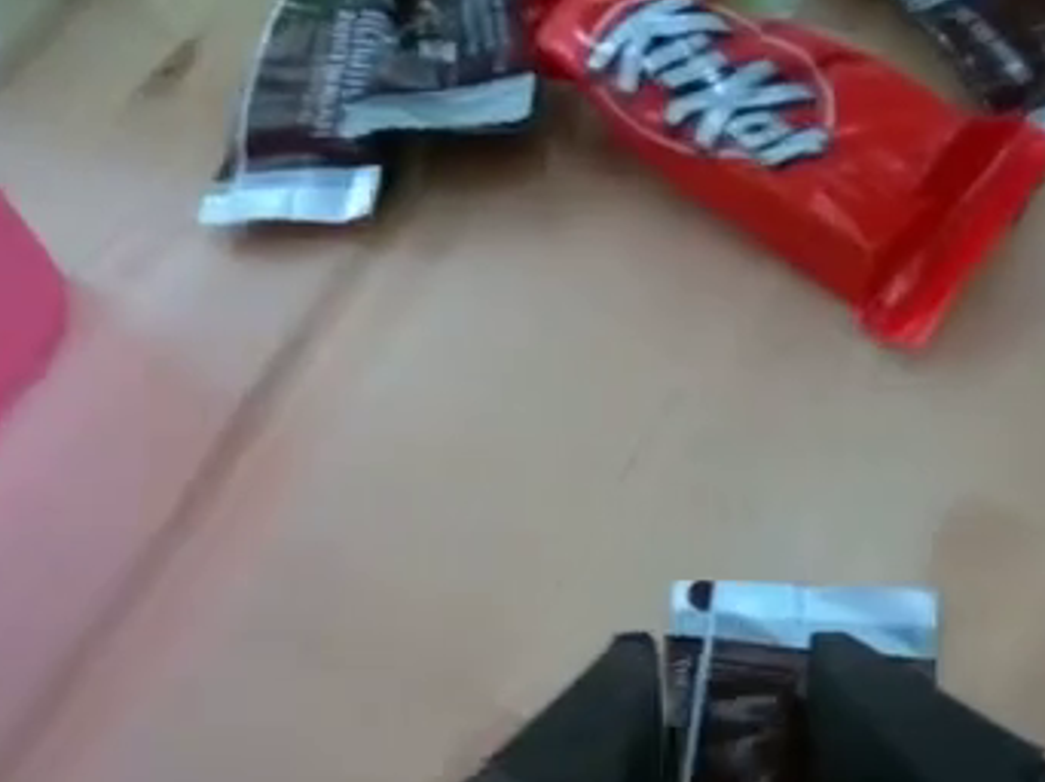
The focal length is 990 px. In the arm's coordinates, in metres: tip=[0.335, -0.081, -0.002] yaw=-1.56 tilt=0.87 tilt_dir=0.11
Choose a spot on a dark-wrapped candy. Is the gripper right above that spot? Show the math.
Dark-wrapped candy: at (753, 768)
Spot straight below the gripper: (738, 675)
Offset right in the picture ≈ 0.002 m
Offset up in the picture ≈ -0.013 m
Picture right, in the arm's axes = (cos(yaw), sin(yaw)) = (cos(-1.56), sin(-1.56)) = (0.011, -1.000)
Picture up, in the arm's axes = (-sin(yaw), cos(yaw)) = (1.000, 0.011)
Move = offset right * picture right + offset up * picture up = 0.002 * (0.011, -1.000) + (-0.013) * (1.000, 0.011) = (-0.013, -0.002) m
Target = tip + move = (0.335, -0.081) + (-0.013, -0.002) = (0.322, -0.083) m
Length of the move = sqrt((-0.013)^2 + (-0.002)^2) = 0.013 m
Lined up (within 0.02 m)? 0.013 < 0.02, so yes
